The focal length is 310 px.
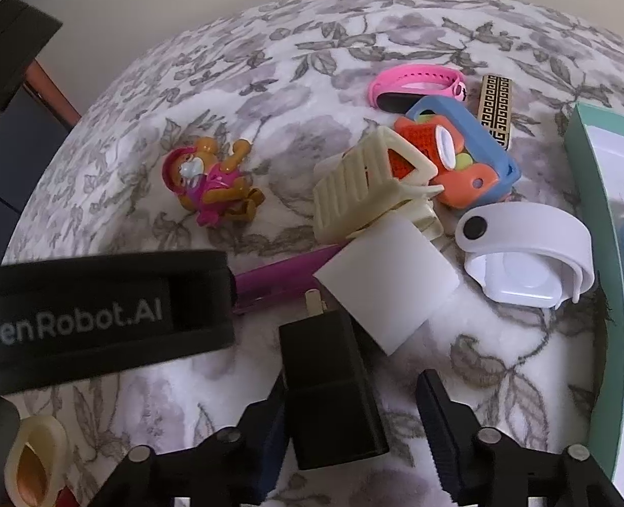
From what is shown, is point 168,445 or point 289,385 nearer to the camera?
point 289,385

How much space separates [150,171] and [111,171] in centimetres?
9.0

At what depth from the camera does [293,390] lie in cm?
9.8

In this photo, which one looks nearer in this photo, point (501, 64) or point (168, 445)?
point (168, 445)

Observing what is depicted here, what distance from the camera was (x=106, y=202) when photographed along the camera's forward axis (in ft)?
0.874

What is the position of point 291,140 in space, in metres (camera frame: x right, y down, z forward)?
(-0.015, -0.077, 0.203)

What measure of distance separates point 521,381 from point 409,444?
0.054 metres

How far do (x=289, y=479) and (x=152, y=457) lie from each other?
0.242 ft

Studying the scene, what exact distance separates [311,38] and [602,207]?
30.9 centimetres

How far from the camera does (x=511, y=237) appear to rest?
0.288ft

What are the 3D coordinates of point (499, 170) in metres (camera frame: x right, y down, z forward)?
(0.079, -0.039, 0.114)

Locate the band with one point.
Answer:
(527,261)

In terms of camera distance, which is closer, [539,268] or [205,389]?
[539,268]

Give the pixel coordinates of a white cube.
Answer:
[388, 286]

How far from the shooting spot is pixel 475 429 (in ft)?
0.231

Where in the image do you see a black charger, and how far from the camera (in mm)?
[330,388], 95 mm

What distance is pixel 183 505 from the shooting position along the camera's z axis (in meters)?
0.118

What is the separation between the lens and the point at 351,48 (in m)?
0.243

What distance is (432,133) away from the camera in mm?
117

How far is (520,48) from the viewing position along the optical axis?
189 millimetres

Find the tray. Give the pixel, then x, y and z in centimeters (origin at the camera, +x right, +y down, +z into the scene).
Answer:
[598, 221], at (12.8, -2.1, 9.7)
